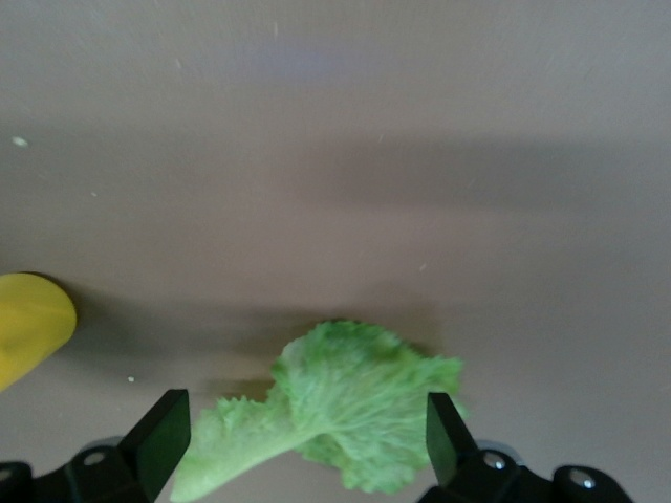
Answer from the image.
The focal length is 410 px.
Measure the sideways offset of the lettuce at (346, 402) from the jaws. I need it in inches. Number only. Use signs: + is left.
-0.6

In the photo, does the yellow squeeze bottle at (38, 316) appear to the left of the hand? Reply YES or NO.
YES

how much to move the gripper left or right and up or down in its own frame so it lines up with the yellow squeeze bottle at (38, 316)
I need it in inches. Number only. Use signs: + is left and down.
5.2, -1.0

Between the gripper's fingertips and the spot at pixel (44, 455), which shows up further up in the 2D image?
the gripper's fingertips

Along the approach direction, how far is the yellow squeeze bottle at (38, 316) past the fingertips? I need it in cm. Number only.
3.1

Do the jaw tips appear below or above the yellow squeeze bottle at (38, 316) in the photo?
below

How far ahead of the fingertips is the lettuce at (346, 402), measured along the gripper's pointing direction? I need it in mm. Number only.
52

